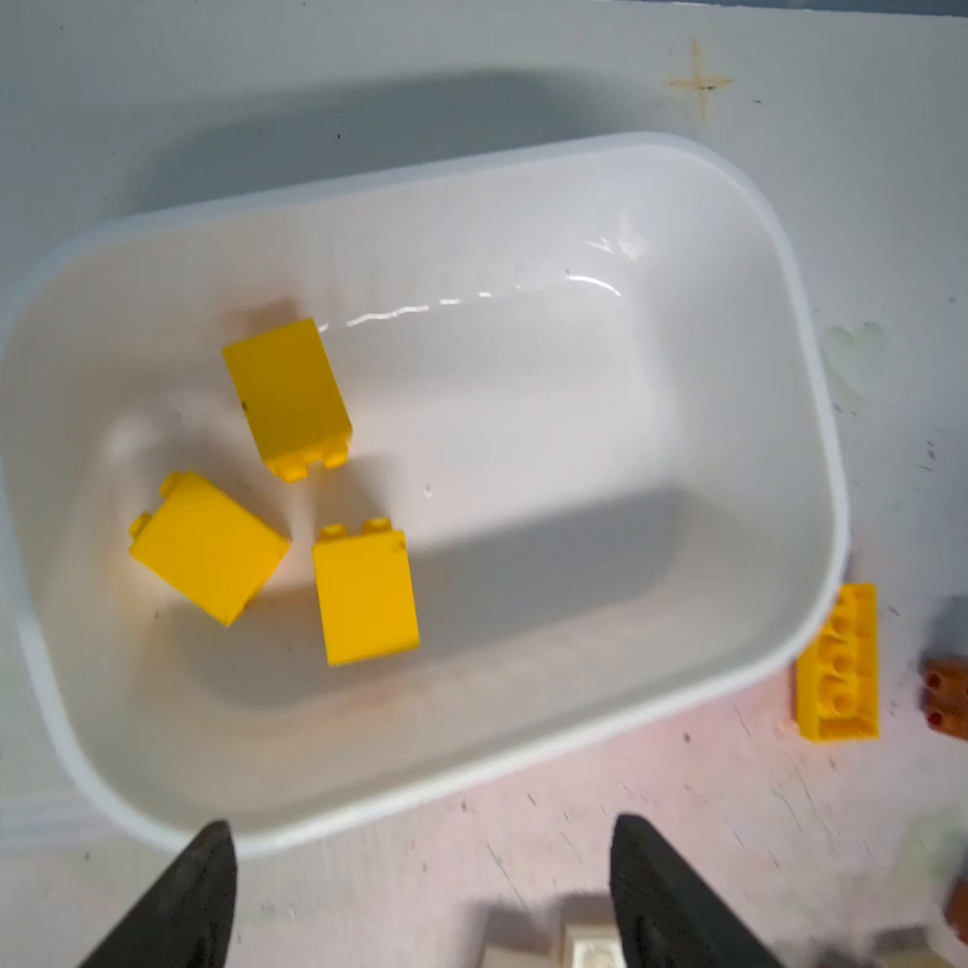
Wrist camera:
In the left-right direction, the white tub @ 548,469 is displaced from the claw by 5.5 cm to the right.
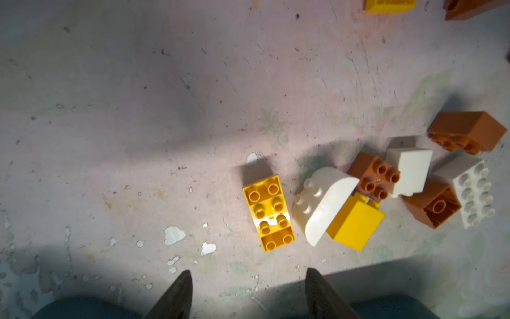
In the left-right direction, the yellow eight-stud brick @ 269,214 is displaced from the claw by 1.9 cm to the right.
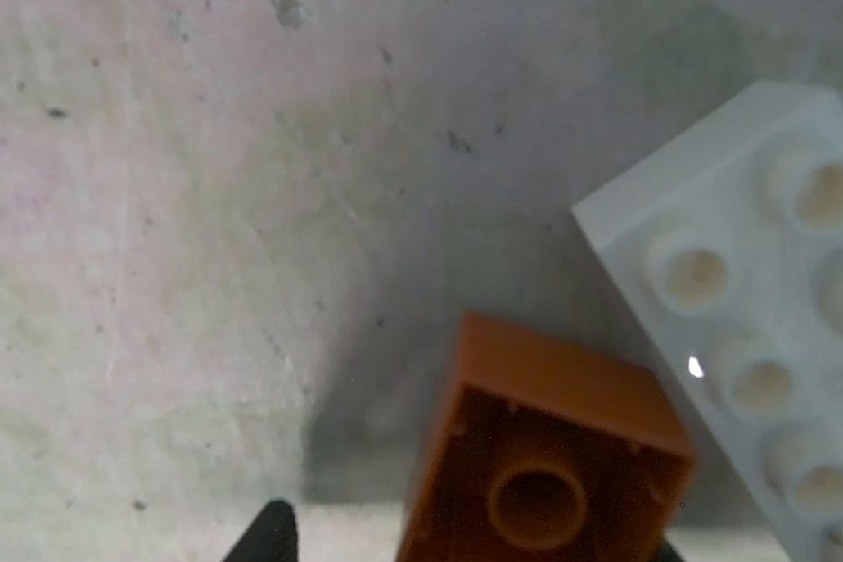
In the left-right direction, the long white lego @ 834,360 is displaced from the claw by 4.9 cm to the right.
